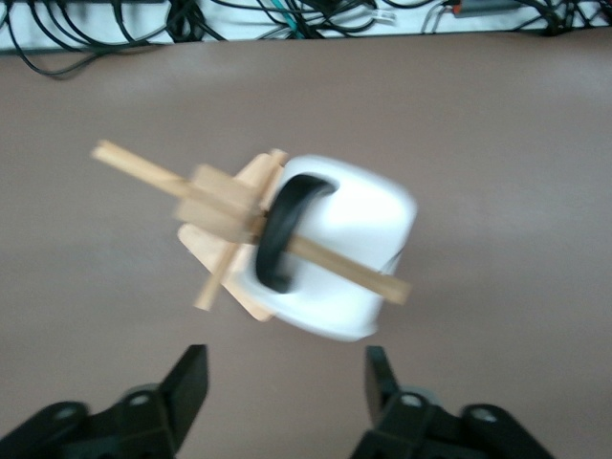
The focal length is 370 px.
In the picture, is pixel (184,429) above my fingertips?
No.
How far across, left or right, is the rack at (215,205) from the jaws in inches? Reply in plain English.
1.1 inches left, roughly.
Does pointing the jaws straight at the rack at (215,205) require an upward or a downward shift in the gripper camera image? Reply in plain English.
Shift up, then it points at the rack at (215,205).
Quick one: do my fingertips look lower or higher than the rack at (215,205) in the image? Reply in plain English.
The fingertips are lower in the image.
